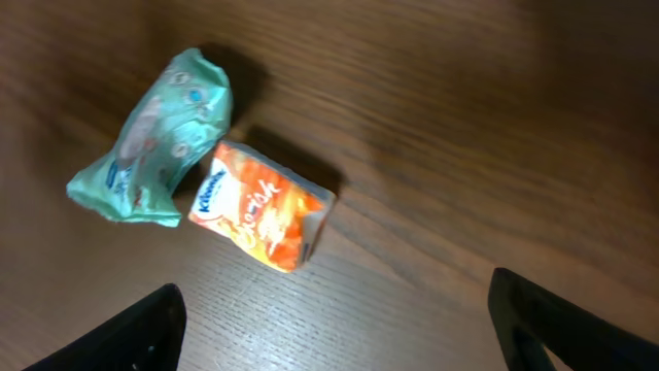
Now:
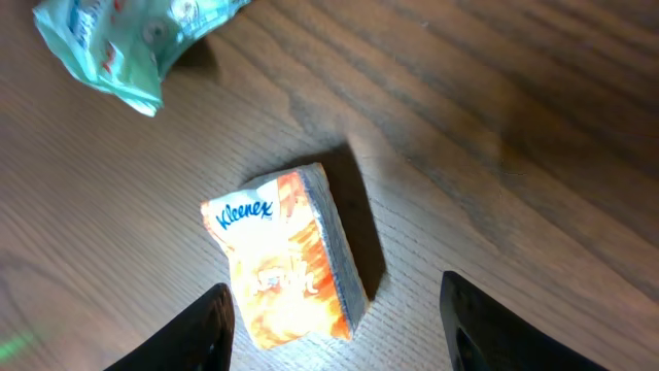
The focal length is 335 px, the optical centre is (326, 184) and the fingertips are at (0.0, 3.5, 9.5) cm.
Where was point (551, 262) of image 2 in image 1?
[448, 288]
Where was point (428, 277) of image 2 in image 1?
[359, 310]
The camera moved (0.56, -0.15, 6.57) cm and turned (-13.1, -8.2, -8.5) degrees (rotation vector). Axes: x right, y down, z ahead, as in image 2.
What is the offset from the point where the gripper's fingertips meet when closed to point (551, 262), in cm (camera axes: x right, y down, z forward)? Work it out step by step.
Same point in image 1: (448, 288)
Lens distortion: small
With the camera's turn undone = (448, 288) rotated by (13.1, 8.2, 8.5) degrees = (486, 232)
Disparity in x = 486 - 551 = -65 px
Pixels from centre = 486 - 326 = 160 px
Depth = (focal length * move right - pixels from centre * move ahead) / disparity = (335 * 0.56 - 160 * 6.57) / (-65) = (187.6 - 1051.2) / (-65) = -863.6 / (-65) = 13.3 cm
Right of the camera = (x - centre x) * depth / focal length = (551 - 326) * 13.3 / 335 = 8.9 cm
Down from the camera = (y - centre y) * depth / focal length = (262 - 184) * 13.3 / 335 = 3.1 cm
Offset = (right, down, depth) - fingertips = (8.9, 3.1, 13.3) - (0.0, 3.5, 9.5) = (8.9, -0.4, 3.8) cm
Is that point where the fingertips would close? no
